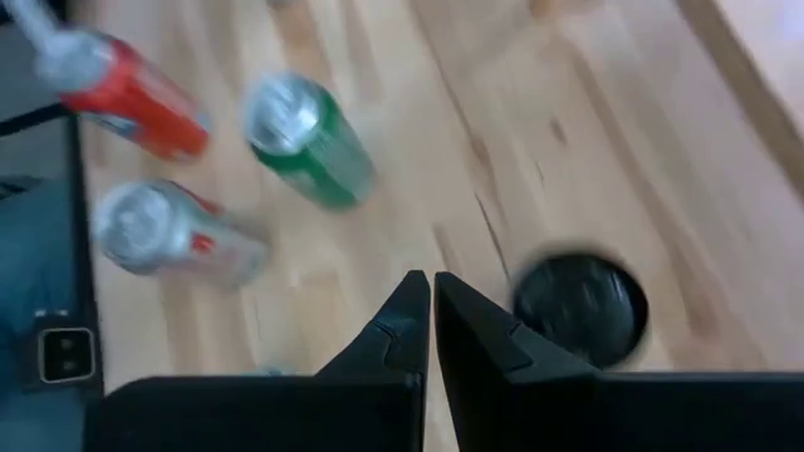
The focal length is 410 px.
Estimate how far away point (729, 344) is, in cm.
28.9
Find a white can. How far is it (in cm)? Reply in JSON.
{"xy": [163, 230], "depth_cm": 25.1}
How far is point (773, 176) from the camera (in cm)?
30.5
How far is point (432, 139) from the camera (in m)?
0.364
